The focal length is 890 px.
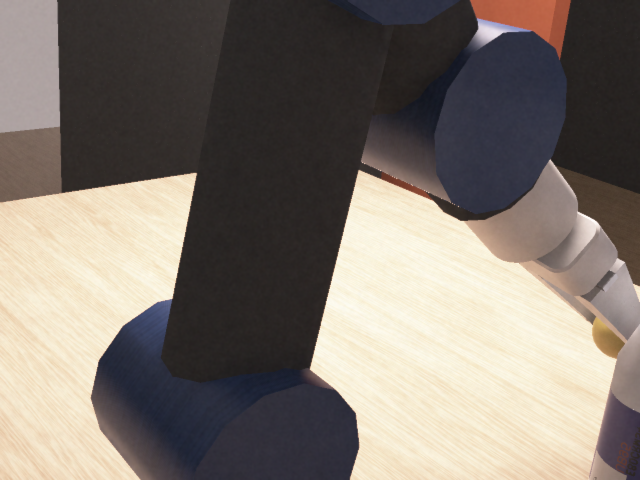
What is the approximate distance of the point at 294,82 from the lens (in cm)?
40.0

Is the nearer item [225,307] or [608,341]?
[225,307]

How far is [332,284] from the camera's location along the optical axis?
1.02m

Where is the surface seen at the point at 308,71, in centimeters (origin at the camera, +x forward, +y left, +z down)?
(39.9, 0.5, -7.5)

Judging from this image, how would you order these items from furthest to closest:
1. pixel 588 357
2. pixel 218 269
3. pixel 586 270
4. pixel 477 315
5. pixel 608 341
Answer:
pixel 477 315 → pixel 588 357 → pixel 608 341 → pixel 586 270 → pixel 218 269

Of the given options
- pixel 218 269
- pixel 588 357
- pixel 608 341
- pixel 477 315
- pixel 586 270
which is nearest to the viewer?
pixel 218 269

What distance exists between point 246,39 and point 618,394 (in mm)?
363

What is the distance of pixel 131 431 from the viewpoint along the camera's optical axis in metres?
0.46

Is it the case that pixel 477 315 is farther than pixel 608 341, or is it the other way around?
pixel 477 315

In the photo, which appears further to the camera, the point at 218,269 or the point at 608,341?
the point at 608,341

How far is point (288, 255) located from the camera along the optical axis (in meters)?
0.42

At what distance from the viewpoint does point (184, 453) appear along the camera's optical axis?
0.42 meters

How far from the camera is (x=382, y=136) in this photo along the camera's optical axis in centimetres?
50.2

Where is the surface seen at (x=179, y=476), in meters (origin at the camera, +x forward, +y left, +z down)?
(0.423, 0.067, 0.112)

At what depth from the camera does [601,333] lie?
698mm

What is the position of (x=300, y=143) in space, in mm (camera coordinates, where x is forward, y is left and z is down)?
(409, 9, -44)

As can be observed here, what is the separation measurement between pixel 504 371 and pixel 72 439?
407 millimetres

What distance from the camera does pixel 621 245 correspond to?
3931mm

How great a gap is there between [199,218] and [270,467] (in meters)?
0.13

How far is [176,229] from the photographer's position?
3.714 feet

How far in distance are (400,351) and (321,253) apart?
463mm

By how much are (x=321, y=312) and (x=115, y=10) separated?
65.54 inches

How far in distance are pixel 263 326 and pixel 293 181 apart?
74 mm
